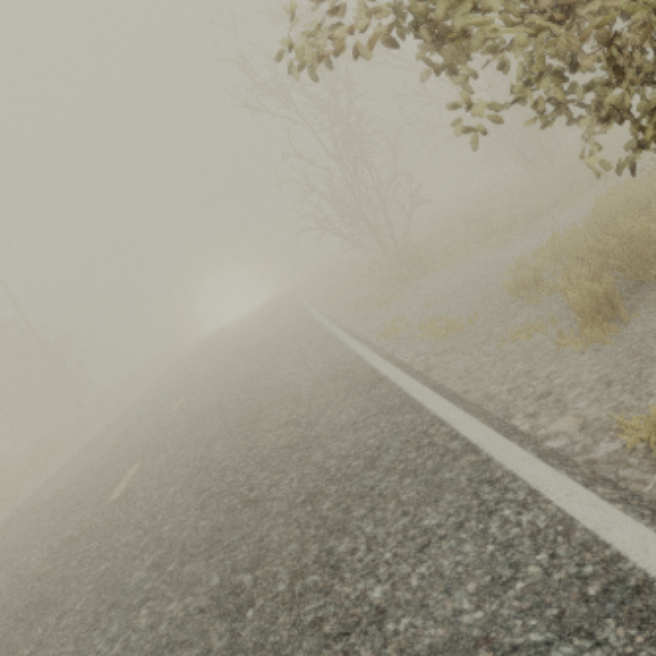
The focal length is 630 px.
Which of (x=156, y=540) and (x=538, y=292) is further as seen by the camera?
(x=538, y=292)

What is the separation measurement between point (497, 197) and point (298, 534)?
62.8 ft

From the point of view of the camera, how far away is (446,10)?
9.91ft

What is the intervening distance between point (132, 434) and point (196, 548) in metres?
8.43

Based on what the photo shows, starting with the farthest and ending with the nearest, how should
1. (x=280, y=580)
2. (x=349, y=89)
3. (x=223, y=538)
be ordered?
1. (x=349, y=89)
2. (x=223, y=538)
3. (x=280, y=580)

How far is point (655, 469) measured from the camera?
10.7 ft

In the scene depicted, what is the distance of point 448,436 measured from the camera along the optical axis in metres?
4.56

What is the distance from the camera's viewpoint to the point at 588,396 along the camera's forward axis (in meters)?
4.43

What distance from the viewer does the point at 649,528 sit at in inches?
106

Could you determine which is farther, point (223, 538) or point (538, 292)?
point (538, 292)

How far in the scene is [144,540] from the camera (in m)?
5.49

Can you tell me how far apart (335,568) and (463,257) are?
11.7 meters

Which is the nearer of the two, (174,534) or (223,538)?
(223,538)

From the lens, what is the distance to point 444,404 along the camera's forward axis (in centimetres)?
525

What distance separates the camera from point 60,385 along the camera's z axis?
108 feet

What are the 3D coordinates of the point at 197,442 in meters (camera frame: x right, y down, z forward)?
(-1.74, 1.47, 8.38)

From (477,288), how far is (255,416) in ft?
13.6

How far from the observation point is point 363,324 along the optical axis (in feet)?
40.9

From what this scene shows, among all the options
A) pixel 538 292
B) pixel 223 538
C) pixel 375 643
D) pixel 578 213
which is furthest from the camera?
pixel 578 213

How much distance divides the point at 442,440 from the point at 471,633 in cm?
204

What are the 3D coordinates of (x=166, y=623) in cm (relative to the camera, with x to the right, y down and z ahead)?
(-95, 169, 378)
